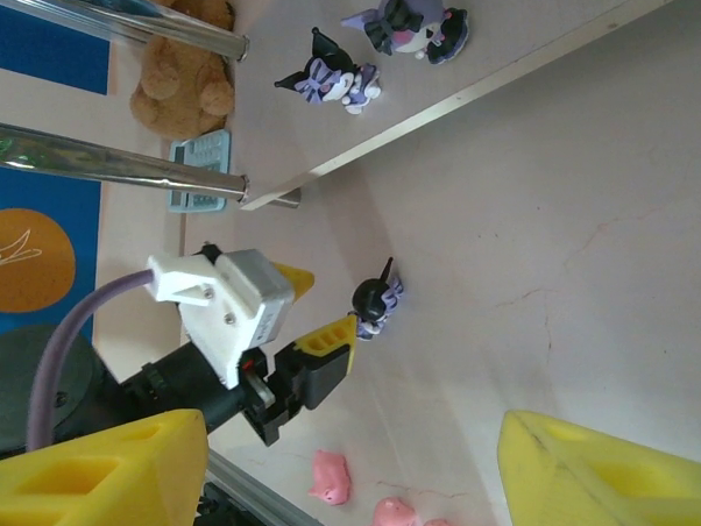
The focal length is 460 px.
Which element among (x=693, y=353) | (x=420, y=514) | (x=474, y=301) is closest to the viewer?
(x=693, y=353)

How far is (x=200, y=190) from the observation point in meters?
0.450

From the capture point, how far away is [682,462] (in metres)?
0.069

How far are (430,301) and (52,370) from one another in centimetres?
24.9

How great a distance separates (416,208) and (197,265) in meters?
0.195

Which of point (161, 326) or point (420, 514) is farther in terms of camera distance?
point (161, 326)

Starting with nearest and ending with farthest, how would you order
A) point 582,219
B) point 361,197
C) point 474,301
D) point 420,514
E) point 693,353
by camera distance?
point 693,353, point 582,219, point 474,301, point 420,514, point 361,197

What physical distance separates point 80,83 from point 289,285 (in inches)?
29.24

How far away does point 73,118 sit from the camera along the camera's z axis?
0.755m

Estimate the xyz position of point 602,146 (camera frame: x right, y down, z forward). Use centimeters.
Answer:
(14.3, -6.7, 26.0)

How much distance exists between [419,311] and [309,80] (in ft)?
0.613

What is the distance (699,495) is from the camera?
6.1 centimetres

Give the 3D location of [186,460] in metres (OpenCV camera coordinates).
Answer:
(-0.030, 0.037, 0.084)

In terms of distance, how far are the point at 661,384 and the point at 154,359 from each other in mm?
784

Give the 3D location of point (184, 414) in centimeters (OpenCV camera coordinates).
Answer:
(-3.2, 2.9, 8.7)

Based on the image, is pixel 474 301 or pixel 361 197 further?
pixel 361 197

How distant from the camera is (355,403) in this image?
0.412 meters

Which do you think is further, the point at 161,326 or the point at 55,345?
the point at 161,326

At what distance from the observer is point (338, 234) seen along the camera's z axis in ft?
1.479

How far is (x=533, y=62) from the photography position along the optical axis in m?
0.235

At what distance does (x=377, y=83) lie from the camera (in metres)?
0.319

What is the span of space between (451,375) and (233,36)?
1.349 feet

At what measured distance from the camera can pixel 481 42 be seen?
0.252 meters
